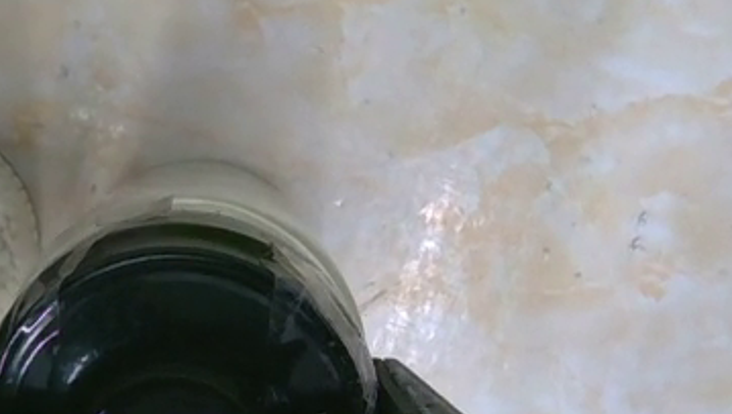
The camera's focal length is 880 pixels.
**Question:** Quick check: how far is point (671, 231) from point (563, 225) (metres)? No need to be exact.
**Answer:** About 0.03 metres, straight-line.

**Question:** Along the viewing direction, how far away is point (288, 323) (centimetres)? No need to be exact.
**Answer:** About 12 centimetres.

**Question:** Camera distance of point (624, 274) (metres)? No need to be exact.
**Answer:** Depth: 0.24 metres.

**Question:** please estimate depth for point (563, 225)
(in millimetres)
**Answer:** Maybe 240 millimetres.

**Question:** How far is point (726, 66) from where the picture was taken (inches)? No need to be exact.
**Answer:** 10 inches, roughly.

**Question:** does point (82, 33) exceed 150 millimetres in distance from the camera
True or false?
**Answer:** True.

